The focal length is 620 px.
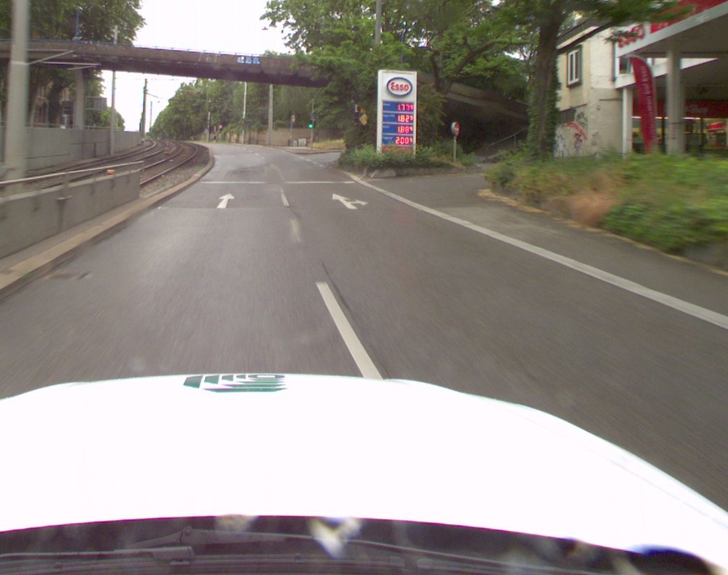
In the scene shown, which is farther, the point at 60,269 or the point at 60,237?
the point at 60,237

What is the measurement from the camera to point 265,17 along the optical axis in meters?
38.0

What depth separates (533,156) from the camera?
18975 millimetres

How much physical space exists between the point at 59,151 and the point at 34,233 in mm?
26963

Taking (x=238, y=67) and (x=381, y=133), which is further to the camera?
(x=238, y=67)

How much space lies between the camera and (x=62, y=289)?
618 centimetres

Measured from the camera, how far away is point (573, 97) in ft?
114

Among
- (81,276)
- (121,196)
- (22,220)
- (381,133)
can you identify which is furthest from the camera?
(381,133)

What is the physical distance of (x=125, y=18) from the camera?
5334 cm

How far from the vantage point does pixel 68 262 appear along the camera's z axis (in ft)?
24.6

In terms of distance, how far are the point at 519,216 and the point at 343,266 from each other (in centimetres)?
692

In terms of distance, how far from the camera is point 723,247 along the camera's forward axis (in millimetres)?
8647

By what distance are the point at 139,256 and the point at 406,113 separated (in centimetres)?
2227

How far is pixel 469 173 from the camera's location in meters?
28.6

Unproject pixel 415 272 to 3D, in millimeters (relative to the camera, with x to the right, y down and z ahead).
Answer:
(546, -198, 7857)

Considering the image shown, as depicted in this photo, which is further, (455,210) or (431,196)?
(431,196)

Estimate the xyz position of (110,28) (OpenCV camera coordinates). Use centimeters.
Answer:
(-2343, -2323, 5140)

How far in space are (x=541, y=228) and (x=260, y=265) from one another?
20.2 feet

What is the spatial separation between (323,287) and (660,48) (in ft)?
69.2

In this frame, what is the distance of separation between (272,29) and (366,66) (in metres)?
12.2

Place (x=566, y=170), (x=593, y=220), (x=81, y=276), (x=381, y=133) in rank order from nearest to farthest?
(x=81, y=276)
(x=593, y=220)
(x=566, y=170)
(x=381, y=133)

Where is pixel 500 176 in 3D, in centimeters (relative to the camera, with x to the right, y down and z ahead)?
(368, -310, 1838)

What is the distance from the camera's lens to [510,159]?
20539 millimetres
